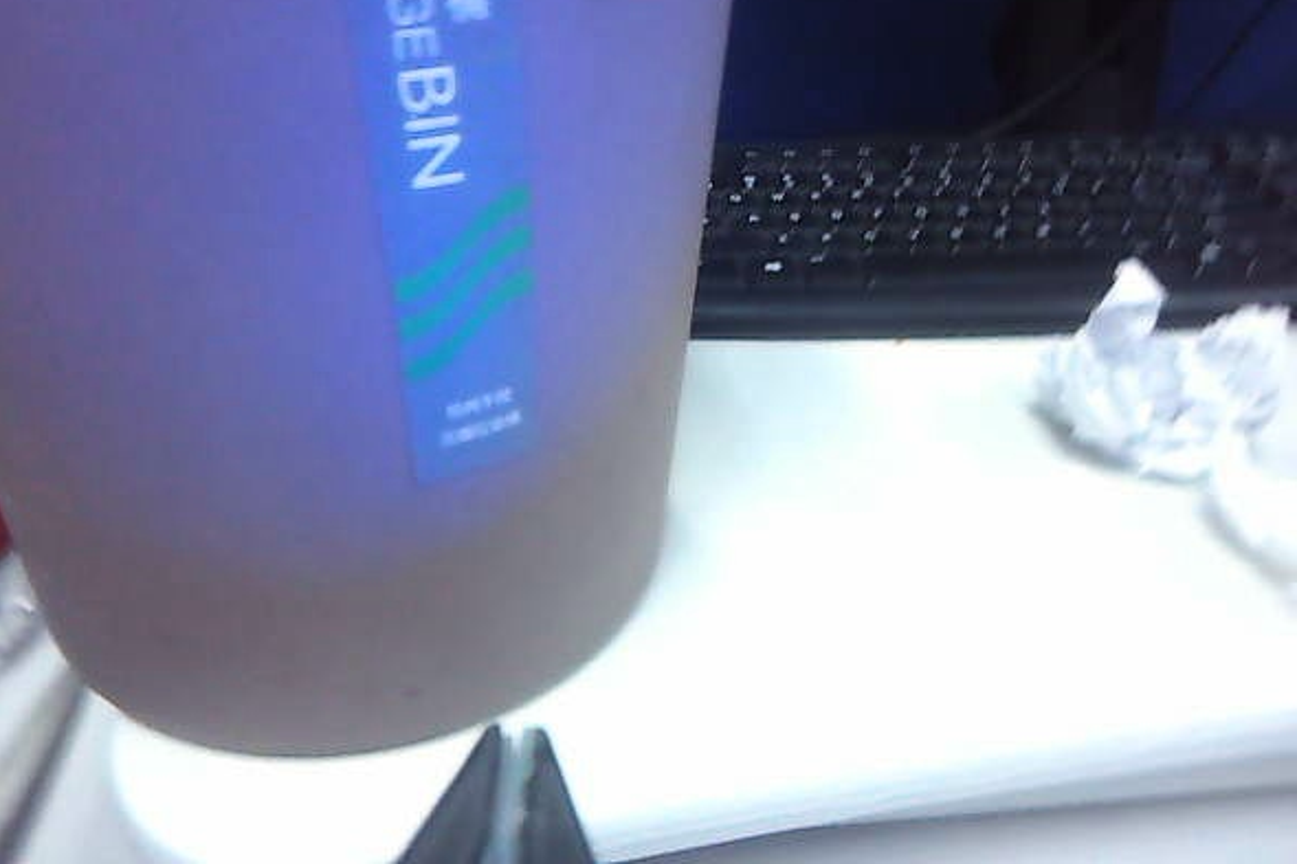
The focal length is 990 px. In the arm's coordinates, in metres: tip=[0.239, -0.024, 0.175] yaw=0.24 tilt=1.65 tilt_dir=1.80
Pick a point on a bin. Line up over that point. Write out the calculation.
Bin: at (289, 249)
Where the gripper would land: below the image
Error right in the image ≈ -0.041 m
Error up in the image ≈ 0.075 m
Image right, in the arm's axes = (cos(yaw), sin(yaw)) = (cos(0.24), sin(0.24)) = (0.971, 0.238)
Image up, in the arm's axes = (-sin(yaw), cos(yaw)) = (-0.238, 0.971)
Move = error right × image right + error up × image up = -0.041 × (0.971, 0.238) + 0.075 × (-0.238, 0.971) = (-0.058, 0.063) m
Goal = tip + move = (0.239, -0.024) + (-0.058, 0.063) = (0.181, 0.039) m
Distance to move = √((-0.058)² + 0.063²) = 0.086 m
Lined up before moving (within 0.02 m)? 0.086 ≥ 0.02, so no
